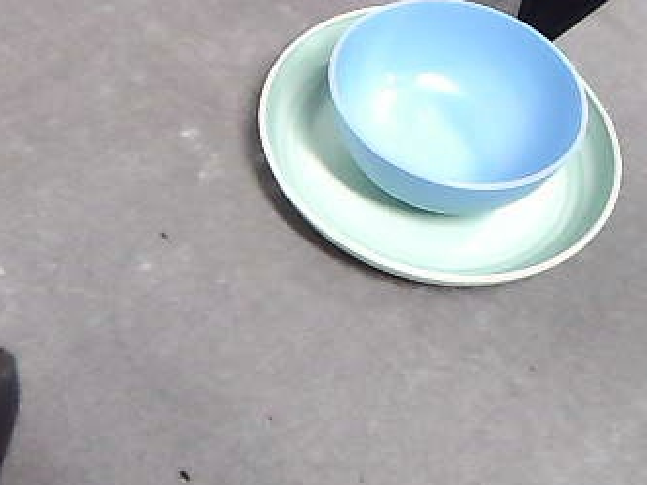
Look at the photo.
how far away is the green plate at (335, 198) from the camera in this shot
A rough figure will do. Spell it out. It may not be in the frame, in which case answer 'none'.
Four hundred sixty-eight millimetres.
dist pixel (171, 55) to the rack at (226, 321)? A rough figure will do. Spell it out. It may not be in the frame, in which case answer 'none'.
none
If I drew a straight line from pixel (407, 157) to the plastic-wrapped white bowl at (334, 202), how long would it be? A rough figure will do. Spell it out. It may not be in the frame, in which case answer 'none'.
none
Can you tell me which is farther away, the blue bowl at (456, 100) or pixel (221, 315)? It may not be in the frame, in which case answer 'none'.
The blue bowl at (456, 100).
